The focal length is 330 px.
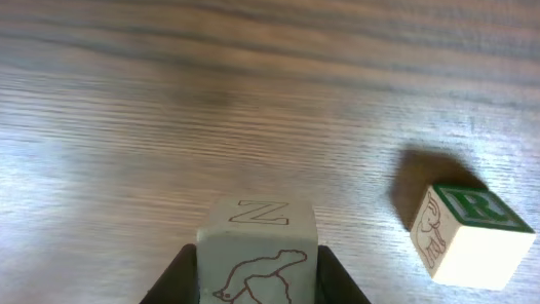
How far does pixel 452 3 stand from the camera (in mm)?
123

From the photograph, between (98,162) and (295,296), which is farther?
(98,162)

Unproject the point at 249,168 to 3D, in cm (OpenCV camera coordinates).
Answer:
(-0.9, 0.8, 15.6)

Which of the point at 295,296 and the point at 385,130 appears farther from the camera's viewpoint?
the point at 385,130

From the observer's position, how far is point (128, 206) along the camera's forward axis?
167 millimetres

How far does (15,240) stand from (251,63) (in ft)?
0.538

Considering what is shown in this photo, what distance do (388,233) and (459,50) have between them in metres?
0.092

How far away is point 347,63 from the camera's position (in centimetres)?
13.3

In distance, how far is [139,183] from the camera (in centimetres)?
16.0

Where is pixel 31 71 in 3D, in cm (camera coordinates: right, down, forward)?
(-10.1, -3.4, 13.5)

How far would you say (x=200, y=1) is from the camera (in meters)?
0.123

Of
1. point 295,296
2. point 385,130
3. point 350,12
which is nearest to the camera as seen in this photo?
point 295,296

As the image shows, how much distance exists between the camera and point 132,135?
0.487 ft

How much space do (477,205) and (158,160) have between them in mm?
143

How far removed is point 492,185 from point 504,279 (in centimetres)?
4.1

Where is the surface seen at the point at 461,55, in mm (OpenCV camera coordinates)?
(75, -38, 132)

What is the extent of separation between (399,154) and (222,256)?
101 mm

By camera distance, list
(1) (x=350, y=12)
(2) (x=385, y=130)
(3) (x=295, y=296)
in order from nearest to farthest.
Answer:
(3) (x=295, y=296) → (1) (x=350, y=12) → (2) (x=385, y=130)

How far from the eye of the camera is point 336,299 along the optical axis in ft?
0.230

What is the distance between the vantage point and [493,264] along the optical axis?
14.0 cm

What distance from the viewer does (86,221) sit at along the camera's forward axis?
0.562ft

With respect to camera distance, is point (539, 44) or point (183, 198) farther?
point (183, 198)

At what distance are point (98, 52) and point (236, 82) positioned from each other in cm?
5.8
